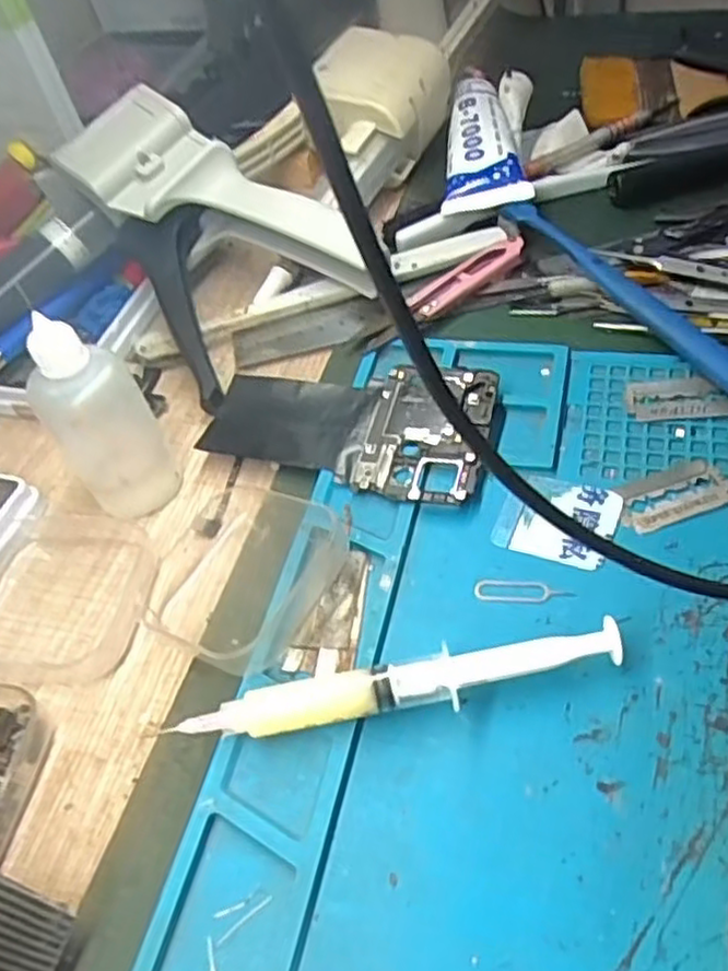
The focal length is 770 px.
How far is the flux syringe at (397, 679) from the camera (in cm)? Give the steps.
Endpoints: (169, 734), (622, 646)
True size: about 13.9 cm
Size in pixels = sqrt((622 - 169)^2 + (734 - 646)^2) = 461 px
Depth = focal length * true size / size in pixels = 770 * 13.9 / 461 = 23.2 cm
